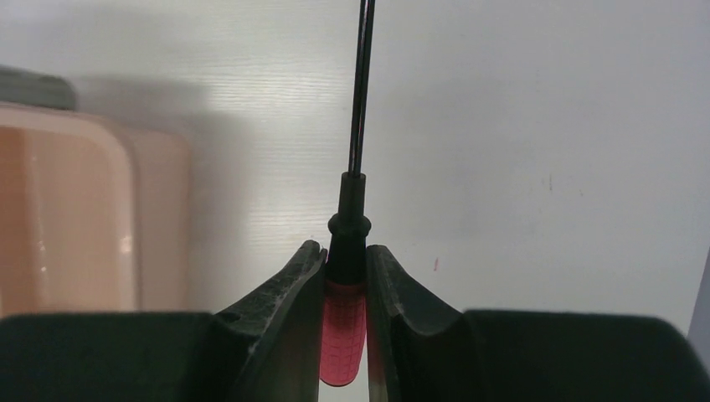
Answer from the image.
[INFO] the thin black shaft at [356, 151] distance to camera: 13.0 cm.
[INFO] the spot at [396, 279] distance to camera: 9.5 cm.
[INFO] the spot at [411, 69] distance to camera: 34.4 cm.
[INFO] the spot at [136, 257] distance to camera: 24.5 cm.
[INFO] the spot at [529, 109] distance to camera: 35.5 cm.
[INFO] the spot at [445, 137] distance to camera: 36.2 cm.
